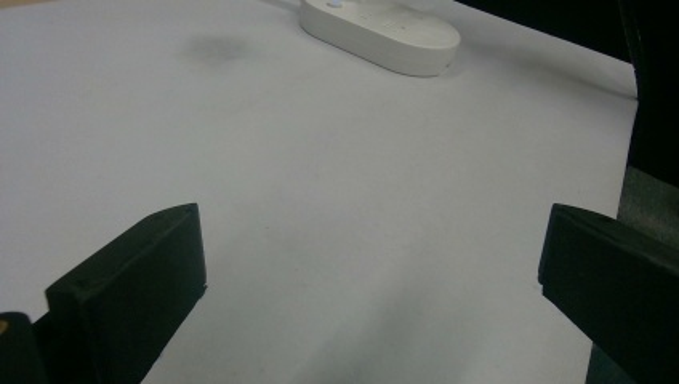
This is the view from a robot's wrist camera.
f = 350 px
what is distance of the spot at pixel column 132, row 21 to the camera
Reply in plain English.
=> 0.327 metres, roughly.
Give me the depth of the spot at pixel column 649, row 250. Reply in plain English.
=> The depth is 0.064 metres.
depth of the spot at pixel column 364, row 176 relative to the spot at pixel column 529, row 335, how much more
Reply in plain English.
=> 0.059 metres behind.
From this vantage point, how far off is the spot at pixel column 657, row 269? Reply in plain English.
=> About 0.060 metres from the camera.
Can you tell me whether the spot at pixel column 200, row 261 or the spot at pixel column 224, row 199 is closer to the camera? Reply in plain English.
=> That's the spot at pixel column 200, row 261.
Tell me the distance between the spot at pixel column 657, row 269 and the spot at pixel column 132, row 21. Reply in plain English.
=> ~0.407 metres
